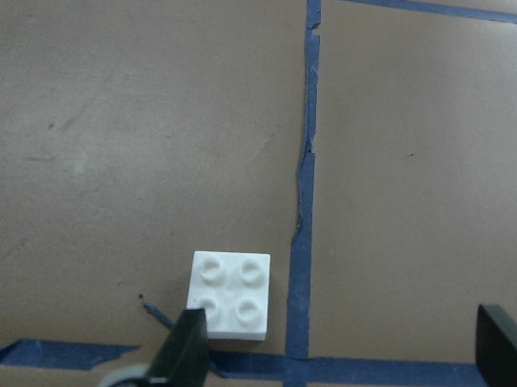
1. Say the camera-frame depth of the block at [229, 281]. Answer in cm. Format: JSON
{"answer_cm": 17.7}
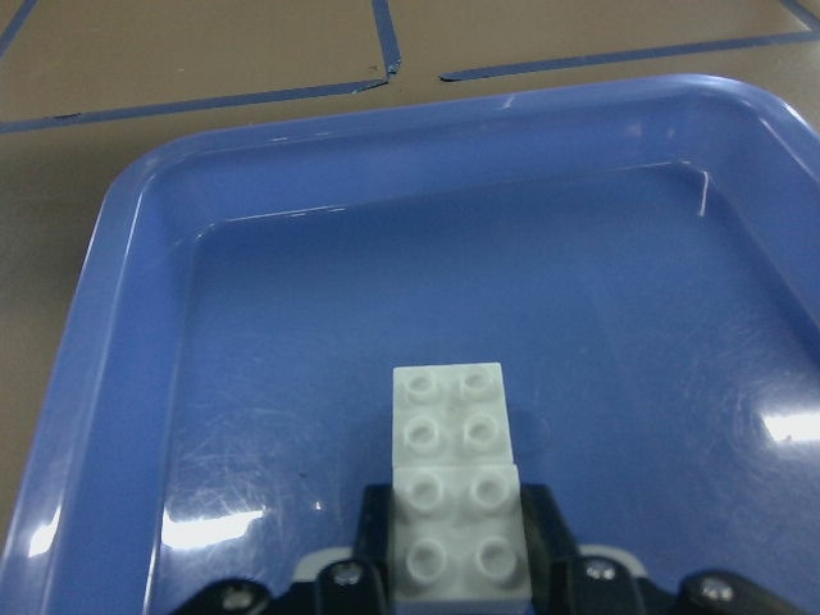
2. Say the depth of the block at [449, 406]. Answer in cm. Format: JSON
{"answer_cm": 17.1}
